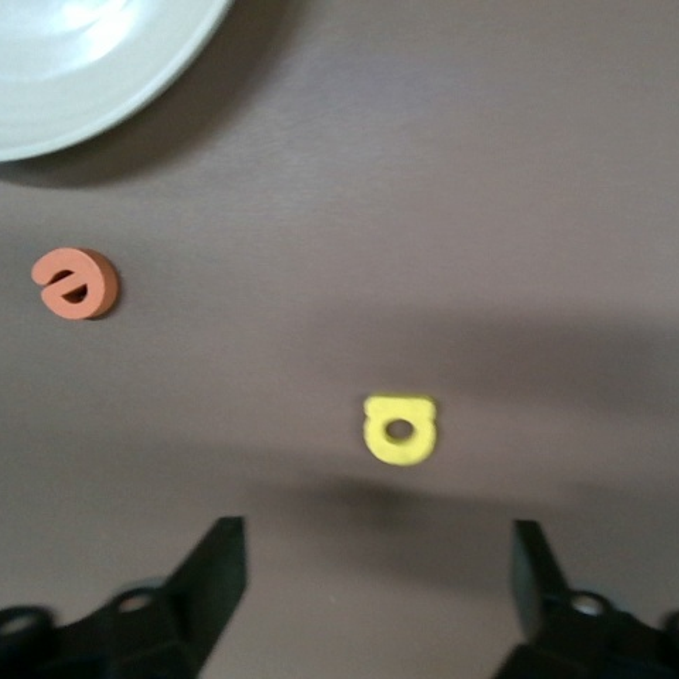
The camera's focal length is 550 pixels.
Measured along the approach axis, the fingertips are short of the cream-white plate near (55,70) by 3.1 cm.
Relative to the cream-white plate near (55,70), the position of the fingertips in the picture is lower.
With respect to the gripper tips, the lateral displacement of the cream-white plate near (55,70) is 10.8 cm to the left.
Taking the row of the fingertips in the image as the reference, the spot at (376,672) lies below it.
